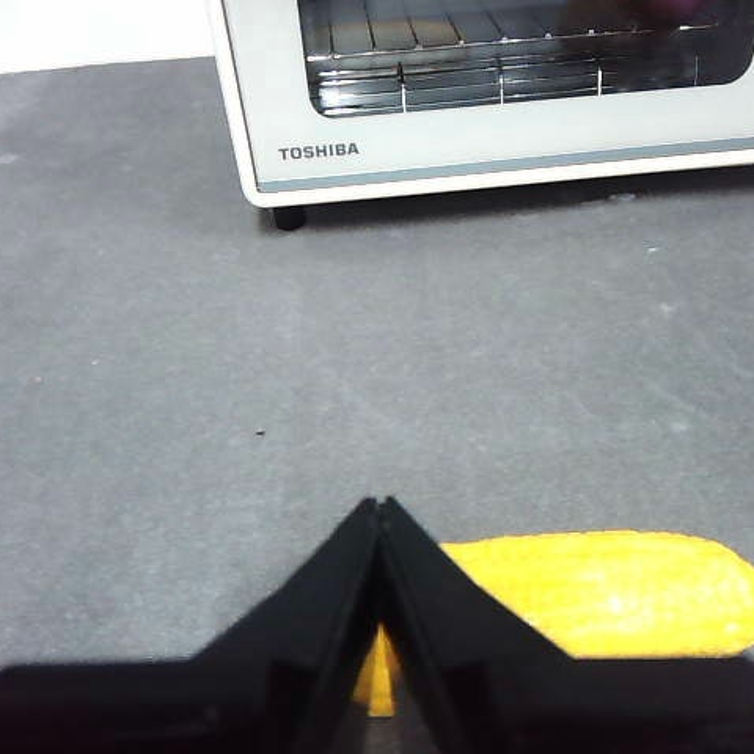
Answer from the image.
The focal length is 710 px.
- axial distance tip to the yellow vegetable at <605, 592> (millimetres): 40
- the cream-white oven at <357, 98> axial distance ahead of gripper (millimetres): 286
- L/R offset from the fingertips to the yellow vegetable at <605, 592> (millimetres): 54 to the right
- in-plane offset from the tool axis to the cream-white oven at <357, 98> (millimetres): 12 to the left, 77 up
- the yellow vegetable at <605, 592> up/down offset (gripper frame) (millimetres): 39 down
